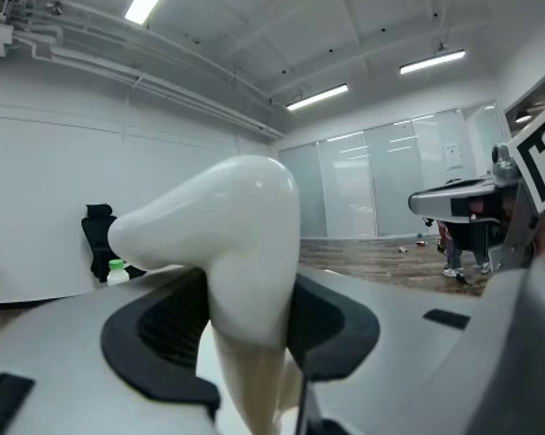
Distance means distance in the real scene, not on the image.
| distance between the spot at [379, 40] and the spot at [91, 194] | 521cm. |
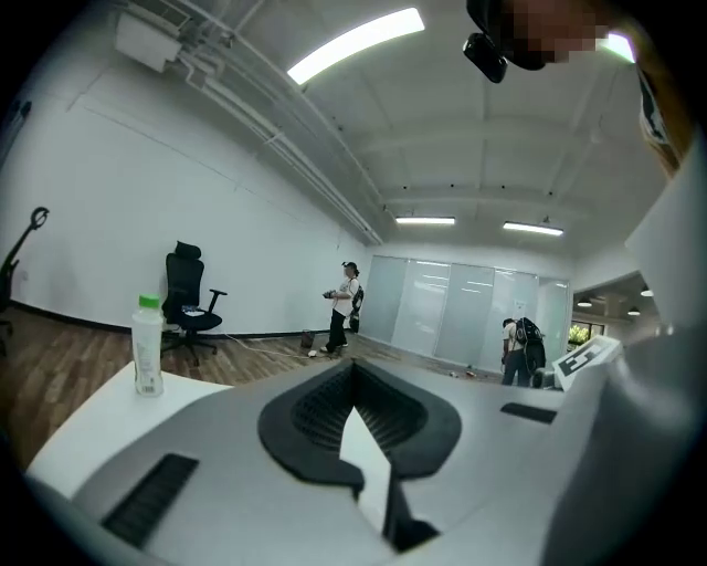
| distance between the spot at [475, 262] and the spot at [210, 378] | 524cm. |
